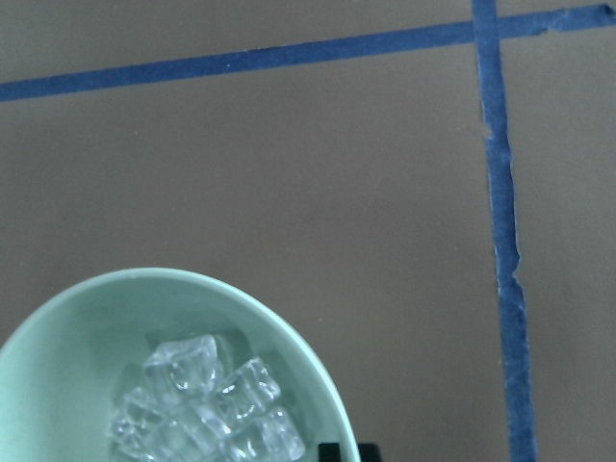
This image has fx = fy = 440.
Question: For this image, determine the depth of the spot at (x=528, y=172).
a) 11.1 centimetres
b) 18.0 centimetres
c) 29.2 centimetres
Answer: b

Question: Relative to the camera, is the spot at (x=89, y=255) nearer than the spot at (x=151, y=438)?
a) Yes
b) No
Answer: b

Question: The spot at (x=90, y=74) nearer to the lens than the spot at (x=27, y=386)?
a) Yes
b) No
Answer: b

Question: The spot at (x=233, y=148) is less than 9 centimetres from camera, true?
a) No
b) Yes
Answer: a

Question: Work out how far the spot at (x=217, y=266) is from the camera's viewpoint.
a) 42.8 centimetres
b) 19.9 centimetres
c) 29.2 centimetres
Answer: b

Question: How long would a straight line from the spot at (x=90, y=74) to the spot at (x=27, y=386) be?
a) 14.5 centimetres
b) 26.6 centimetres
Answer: a

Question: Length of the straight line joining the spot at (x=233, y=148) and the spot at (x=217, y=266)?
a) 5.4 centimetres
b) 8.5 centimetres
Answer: a

